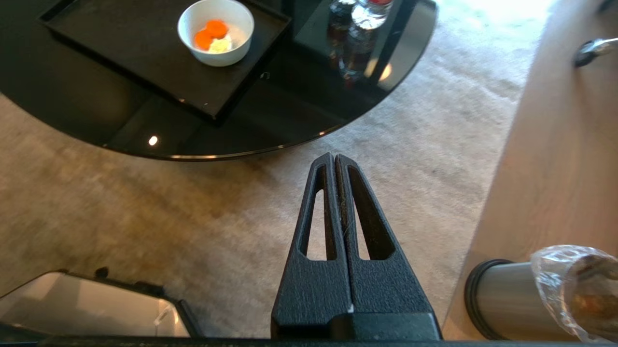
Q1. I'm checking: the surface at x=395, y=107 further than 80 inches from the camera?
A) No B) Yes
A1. A) No

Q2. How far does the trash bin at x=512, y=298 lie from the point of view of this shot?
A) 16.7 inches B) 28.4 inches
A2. B) 28.4 inches

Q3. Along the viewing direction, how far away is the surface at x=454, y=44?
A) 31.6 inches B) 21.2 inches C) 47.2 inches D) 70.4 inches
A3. C) 47.2 inches

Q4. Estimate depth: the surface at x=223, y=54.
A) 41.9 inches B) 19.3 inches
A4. B) 19.3 inches

